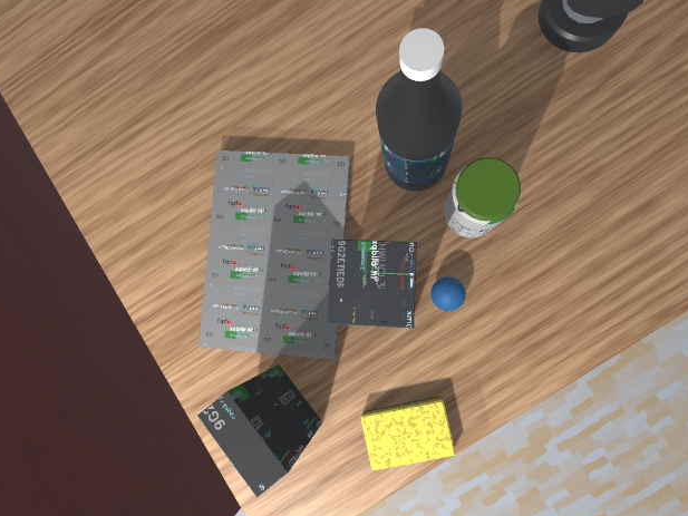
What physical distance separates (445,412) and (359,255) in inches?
9.92

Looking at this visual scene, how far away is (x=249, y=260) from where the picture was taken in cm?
66.4

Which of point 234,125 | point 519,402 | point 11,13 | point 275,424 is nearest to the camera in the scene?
point 275,424

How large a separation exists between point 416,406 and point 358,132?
1.103 feet

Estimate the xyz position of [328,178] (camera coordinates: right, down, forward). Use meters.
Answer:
(-0.019, -0.096, 0.660)

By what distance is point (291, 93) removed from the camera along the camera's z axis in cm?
69.2

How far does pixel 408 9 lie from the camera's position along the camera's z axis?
681 mm

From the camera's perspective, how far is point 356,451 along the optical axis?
2.133ft

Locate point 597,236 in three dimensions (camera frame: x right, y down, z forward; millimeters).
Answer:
(294, -25, 635)

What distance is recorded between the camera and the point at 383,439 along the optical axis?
622 mm

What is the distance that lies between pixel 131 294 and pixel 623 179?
61.7 cm

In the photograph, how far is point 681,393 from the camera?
1.307m

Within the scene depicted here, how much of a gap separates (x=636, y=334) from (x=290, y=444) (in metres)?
0.408

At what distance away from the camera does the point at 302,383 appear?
2.176 feet

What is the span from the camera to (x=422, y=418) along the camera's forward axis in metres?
0.619

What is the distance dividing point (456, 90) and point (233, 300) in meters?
0.358

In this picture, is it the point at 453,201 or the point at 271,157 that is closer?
the point at 453,201

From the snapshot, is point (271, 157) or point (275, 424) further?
point (271, 157)

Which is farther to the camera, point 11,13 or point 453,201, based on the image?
point 11,13

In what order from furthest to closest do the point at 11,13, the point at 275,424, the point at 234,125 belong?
the point at 11,13, the point at 234,125, the point at 275,424

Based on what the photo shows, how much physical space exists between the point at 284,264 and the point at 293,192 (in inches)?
3.49

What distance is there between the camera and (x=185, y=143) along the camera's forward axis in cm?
70.3

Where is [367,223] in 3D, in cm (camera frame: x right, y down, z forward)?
(2.8, -4.2, 66.8)
